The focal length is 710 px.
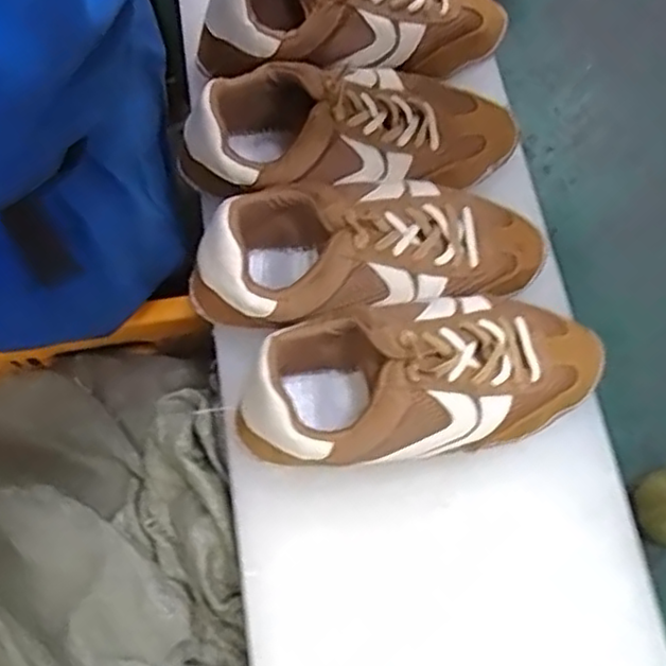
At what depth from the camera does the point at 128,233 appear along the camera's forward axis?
0.46m

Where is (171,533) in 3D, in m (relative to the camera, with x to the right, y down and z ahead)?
(-0.114, 0.141, 0.499)

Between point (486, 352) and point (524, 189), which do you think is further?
point (524, 189)

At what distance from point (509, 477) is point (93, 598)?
297 mm

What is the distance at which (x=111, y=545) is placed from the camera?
0.50 m

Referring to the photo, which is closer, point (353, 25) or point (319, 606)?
point (319, 606)

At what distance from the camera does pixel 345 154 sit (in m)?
0.47

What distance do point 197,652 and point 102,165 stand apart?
336 mm

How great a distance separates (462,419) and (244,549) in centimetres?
15.1

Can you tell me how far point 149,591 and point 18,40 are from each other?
1.275 ft

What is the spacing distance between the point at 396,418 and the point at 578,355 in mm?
134

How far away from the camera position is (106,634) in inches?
19.38

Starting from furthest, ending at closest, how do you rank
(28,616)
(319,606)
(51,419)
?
(51,419) → (28,616) → (319,606)

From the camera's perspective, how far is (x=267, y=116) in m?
0.52

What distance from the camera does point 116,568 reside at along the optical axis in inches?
19.67

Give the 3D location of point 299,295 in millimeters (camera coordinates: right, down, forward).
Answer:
(-20, -23, 423)

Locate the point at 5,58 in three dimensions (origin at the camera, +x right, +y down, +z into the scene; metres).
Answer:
(-0.104, -0.087, 0.223)

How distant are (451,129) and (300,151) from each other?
121 millimetres

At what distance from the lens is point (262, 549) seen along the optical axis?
42.5cm

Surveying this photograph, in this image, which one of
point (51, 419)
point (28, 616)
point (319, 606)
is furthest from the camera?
point (51, 419)

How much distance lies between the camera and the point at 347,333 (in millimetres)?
425

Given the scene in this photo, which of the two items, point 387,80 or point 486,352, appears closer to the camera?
point 486,352

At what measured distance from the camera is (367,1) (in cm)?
49.3
